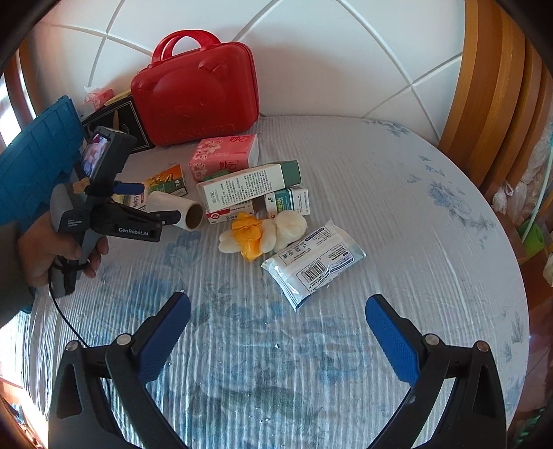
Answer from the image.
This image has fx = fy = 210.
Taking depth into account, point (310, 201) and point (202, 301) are 219 millimetres apart.
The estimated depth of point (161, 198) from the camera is 304 millimetres.
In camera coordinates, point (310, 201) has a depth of 334 millimetres.
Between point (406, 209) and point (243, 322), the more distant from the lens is point (406, 209).
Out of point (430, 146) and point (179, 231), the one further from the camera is point (430, 146).
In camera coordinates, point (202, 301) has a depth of 248 millimetres.
